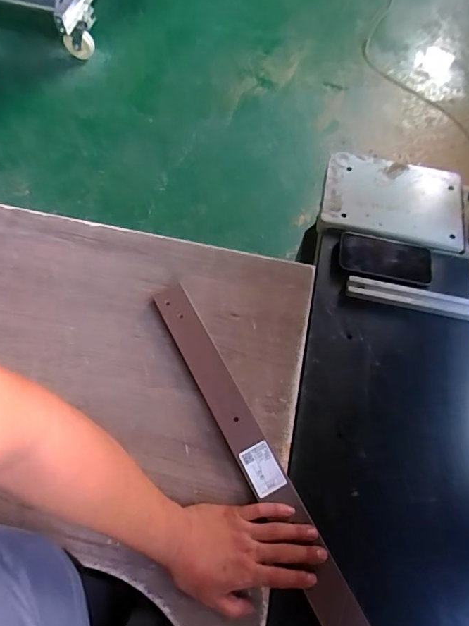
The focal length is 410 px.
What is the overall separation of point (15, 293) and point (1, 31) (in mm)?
2065

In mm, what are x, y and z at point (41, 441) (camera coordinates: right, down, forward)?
(-150, 100, 319)

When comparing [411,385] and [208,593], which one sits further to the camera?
[411,385]

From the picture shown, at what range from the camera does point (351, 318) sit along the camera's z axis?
2.103ft

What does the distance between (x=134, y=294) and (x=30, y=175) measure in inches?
60.19

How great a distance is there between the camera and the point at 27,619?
0.324m

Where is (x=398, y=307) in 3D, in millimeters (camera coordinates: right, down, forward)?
(261, -10, 642)

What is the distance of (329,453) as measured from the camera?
564 mm

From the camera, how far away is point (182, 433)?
22.34 inches

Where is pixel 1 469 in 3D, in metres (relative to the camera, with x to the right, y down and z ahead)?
(-0.176, 0.118, 0.310)

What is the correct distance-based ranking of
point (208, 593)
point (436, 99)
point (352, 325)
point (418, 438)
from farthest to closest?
point (436, 99)
point (352, 325)
point (418, 438)
point (208, 593)

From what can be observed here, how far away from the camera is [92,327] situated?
620mm

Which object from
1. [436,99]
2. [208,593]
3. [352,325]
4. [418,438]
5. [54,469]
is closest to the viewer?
[54,469]

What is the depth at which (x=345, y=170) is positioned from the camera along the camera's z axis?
749 millimetres

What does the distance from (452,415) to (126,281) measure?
53.4cm

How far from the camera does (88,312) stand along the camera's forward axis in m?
0.633

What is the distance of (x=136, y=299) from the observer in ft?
2.104

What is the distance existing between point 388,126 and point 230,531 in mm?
1968

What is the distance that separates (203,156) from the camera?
1793 mm

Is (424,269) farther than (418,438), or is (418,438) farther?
(424,269)

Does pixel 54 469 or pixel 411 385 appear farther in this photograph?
pixel 411 385

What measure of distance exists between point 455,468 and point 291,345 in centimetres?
28.2

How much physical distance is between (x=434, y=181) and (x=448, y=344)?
0.314 m
